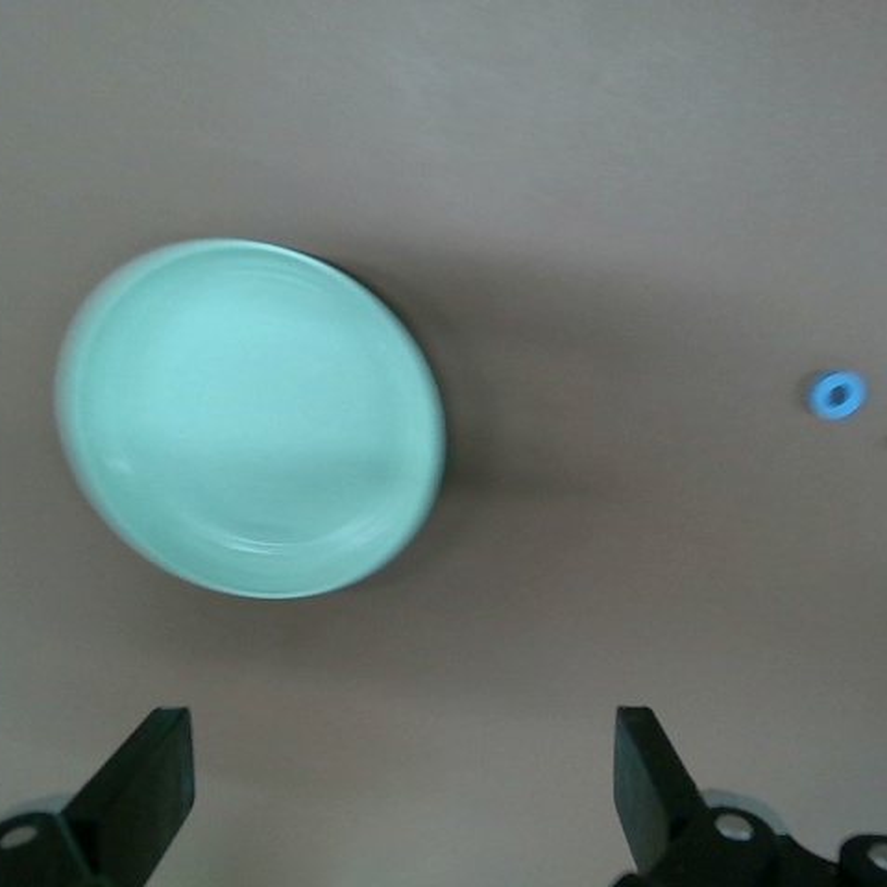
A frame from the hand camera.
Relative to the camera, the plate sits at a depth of 390mm.
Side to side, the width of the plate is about 201mm.
